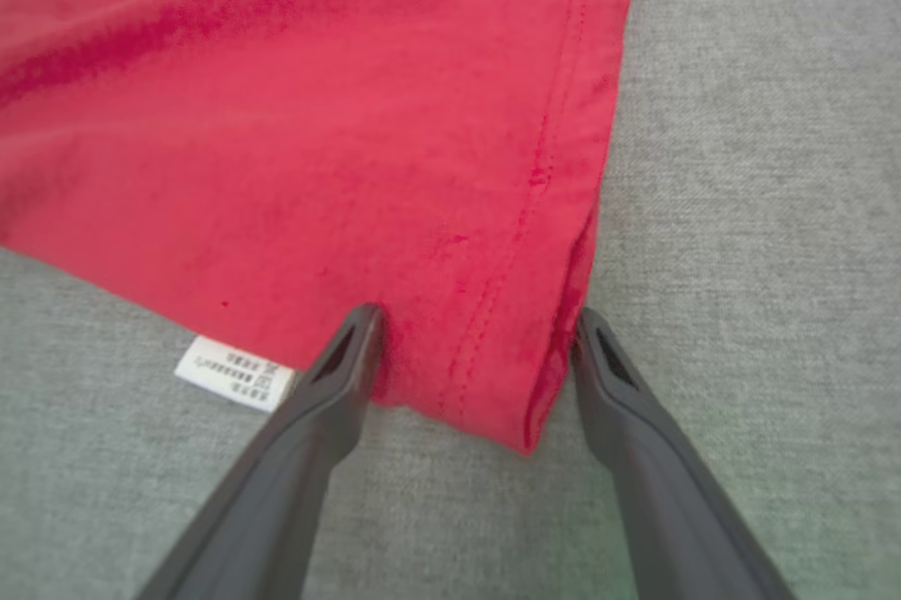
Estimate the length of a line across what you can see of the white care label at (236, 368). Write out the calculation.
Real size ≈ 1.1 cm
Edges: (225, 398), (243, 351)
Apparent size = √((243 - 225)² + (398 - 351)²) = 50 px
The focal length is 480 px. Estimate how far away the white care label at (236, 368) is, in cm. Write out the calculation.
Distance = focal length · real size / apparent size = 480 · 1.1 / 50 = 10.6 cm
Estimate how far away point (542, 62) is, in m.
0.13
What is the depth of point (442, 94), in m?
0.13
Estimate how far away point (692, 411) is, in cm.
9.3
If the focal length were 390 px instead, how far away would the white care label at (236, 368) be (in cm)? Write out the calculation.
Distance = focal length · real size / apparent size = 390 · 1.1 / 50 = 8.6 cm
